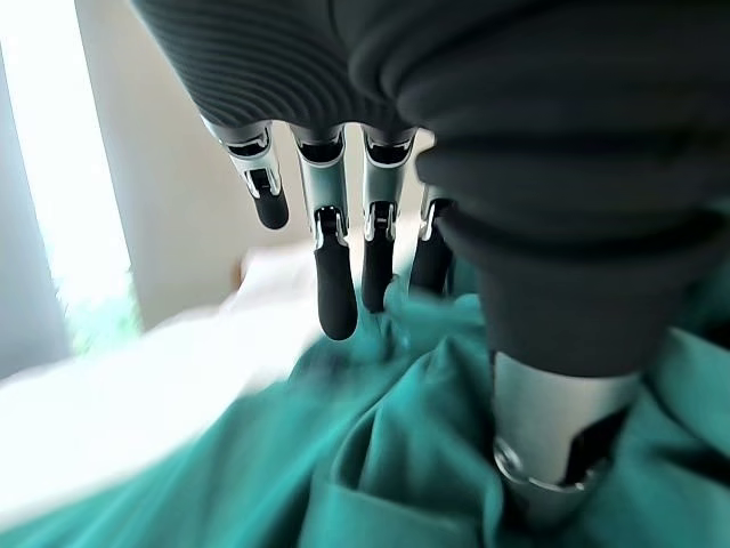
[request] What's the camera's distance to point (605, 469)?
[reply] 8.1 centimeters
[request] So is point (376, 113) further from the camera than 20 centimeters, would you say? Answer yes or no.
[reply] no
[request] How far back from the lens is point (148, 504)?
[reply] 11.8 centimeters
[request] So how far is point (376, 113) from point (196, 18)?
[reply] 3.7 centimeters
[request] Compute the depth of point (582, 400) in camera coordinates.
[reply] 7.1 centimeters
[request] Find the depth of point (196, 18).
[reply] 6.2 centimeters
